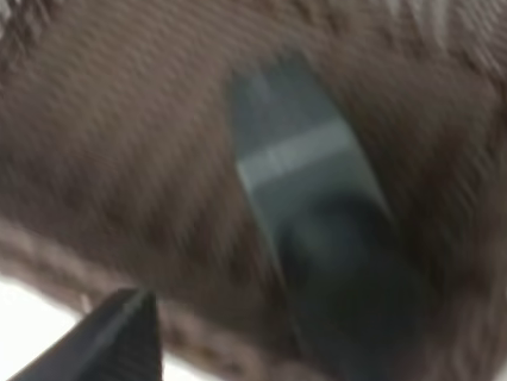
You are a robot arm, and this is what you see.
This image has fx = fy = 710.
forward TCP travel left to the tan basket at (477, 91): 21.4 cm
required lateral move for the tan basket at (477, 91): right
